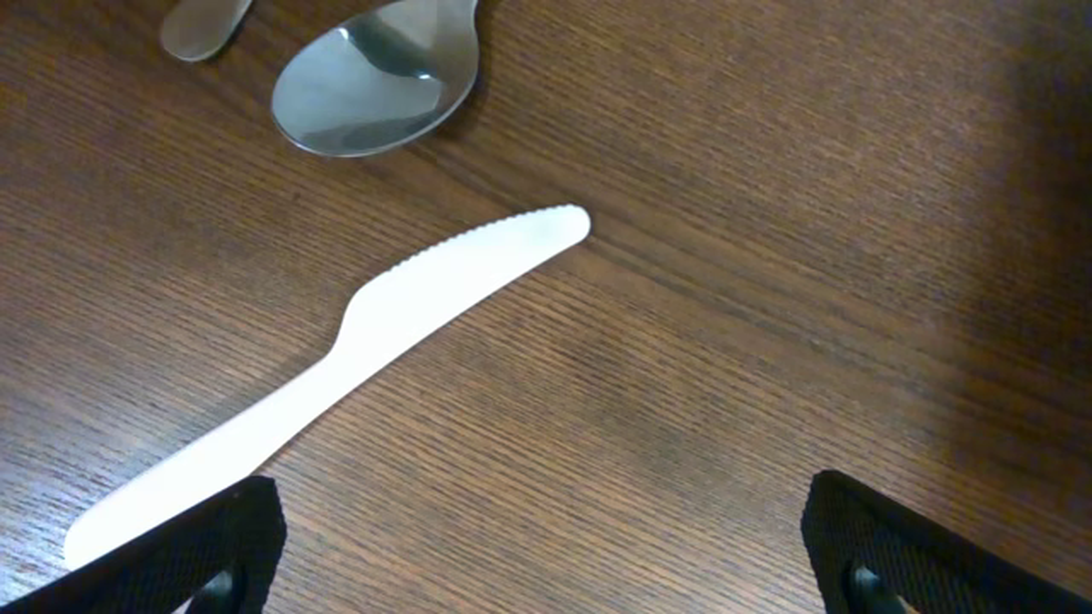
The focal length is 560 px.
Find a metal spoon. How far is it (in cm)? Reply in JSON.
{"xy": [377, 82], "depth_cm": 15.0}
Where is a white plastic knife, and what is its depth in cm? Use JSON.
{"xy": [434, 287], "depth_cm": 16.0}
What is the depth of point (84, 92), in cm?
16.8
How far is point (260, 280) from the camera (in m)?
0.164
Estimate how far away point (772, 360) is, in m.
0.161
